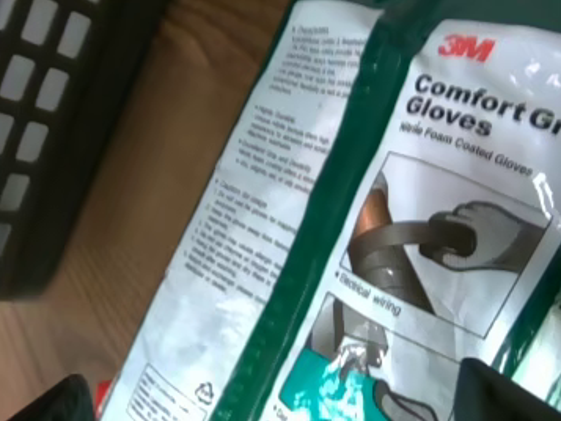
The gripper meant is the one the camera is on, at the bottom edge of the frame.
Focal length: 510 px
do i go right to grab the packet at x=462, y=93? Yep
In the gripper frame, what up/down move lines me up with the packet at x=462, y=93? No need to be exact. 5 cm up
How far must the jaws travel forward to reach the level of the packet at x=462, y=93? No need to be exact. 7 cm
